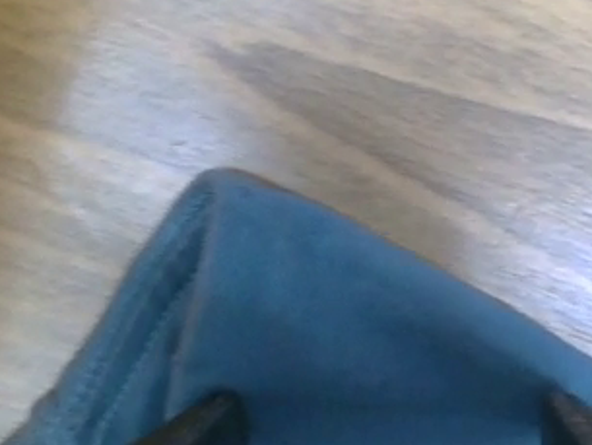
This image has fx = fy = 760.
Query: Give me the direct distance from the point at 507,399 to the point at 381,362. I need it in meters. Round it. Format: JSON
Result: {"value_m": 0.03}
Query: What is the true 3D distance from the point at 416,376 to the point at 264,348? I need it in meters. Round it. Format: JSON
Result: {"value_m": 0.03}
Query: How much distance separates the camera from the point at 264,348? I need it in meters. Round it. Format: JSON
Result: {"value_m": 0.15}
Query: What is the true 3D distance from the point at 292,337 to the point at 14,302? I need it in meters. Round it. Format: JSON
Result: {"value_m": 0.05}
